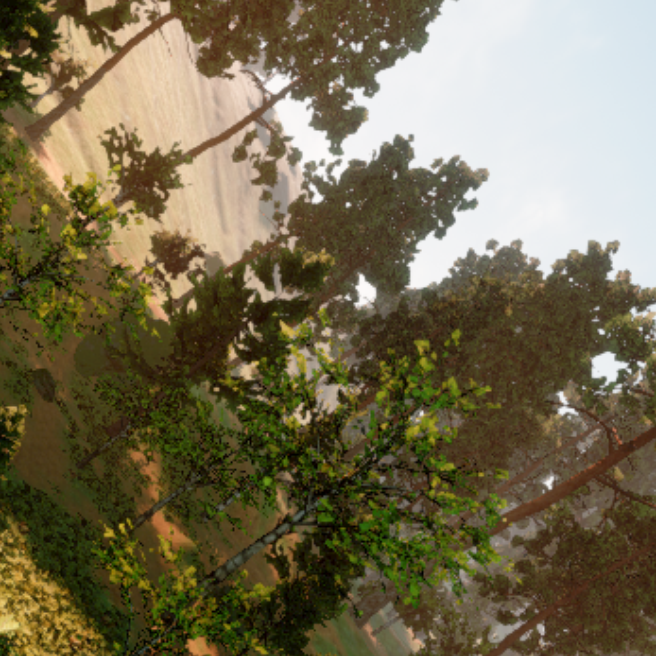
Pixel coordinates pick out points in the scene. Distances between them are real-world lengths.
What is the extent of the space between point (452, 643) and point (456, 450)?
1832 cm

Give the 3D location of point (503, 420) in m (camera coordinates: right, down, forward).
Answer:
(15.56, 8.87, 57.20)

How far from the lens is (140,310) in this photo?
1807 cm

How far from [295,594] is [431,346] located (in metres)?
30.6

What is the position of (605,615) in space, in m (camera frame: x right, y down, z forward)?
(21.41, 22.65, 47.75)

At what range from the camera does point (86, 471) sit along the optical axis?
23.4 metres

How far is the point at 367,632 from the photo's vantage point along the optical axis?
55170 millimetres

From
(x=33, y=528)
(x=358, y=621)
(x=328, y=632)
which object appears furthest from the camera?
(x=358, y=621)

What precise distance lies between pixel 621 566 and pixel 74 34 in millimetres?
64136

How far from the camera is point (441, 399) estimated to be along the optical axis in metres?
22.8

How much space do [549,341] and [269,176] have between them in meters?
29.3

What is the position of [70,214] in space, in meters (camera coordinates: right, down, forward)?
(-14.97, -6.41, 34.72)

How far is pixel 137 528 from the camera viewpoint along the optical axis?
2398 cm

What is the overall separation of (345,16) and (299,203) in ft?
40.4

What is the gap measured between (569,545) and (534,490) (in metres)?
26.2

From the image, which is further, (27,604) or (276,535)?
(276,535)

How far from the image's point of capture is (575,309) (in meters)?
59.8

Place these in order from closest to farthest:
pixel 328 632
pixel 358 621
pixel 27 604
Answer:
pixel 27 604 → pixel 328 632 → pixel 358 621

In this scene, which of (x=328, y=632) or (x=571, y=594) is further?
(x=571, y=594)

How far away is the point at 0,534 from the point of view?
14402 millimetres

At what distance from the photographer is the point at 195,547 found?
26.9 metres

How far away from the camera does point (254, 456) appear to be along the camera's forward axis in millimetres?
21955

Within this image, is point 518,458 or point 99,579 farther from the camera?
point 518,458
